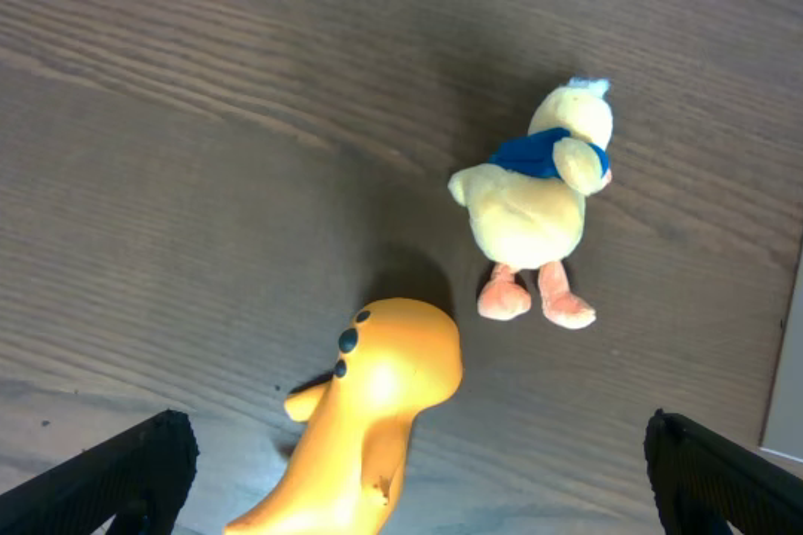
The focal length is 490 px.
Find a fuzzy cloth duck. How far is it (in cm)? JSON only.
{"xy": [522, 192], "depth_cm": 25.5}
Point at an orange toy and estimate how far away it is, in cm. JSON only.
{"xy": [397, 372], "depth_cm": 24.0}
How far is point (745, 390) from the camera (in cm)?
31.4
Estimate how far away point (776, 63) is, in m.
0.349
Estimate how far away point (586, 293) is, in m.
0.316
